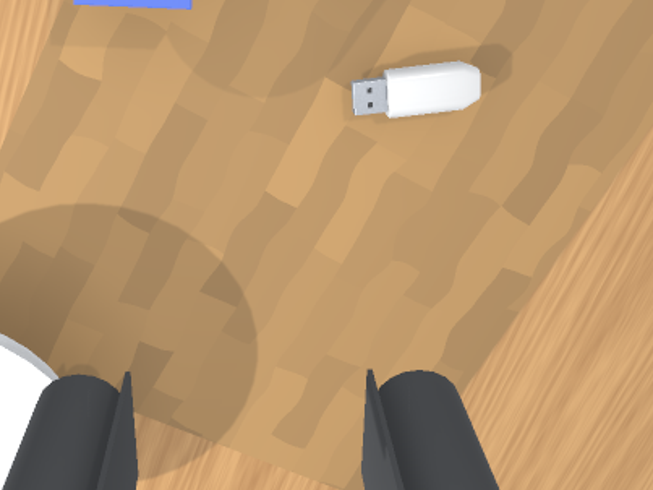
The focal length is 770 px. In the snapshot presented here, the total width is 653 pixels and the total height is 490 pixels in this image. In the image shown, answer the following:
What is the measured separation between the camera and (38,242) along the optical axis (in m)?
0.29

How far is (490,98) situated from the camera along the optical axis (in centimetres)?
29.0

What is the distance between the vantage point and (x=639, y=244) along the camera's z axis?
0.33 metres

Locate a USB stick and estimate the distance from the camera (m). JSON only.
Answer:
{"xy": [417, 90], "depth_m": 0.274}

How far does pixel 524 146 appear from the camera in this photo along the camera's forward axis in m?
0.30

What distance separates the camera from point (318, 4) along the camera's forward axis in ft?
0.87

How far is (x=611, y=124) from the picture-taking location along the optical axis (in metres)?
0.30
